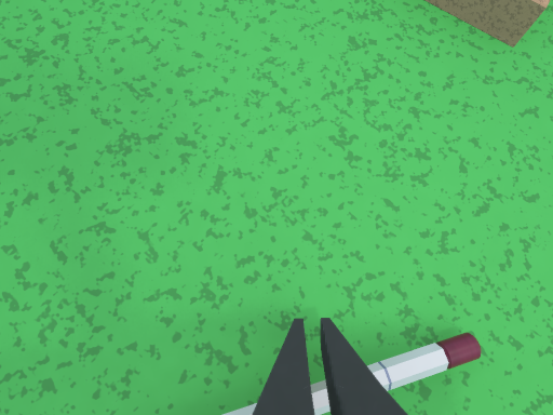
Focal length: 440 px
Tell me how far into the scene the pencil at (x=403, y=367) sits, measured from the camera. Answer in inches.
5.6in.
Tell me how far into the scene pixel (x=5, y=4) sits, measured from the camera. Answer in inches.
7.6in.
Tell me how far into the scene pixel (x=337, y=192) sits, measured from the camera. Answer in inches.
6.8in.
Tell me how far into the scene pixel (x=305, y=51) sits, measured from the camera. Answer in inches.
7.7in.
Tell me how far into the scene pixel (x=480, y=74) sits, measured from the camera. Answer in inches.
7.9in.
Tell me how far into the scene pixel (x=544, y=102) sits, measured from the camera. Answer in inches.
7.8in.
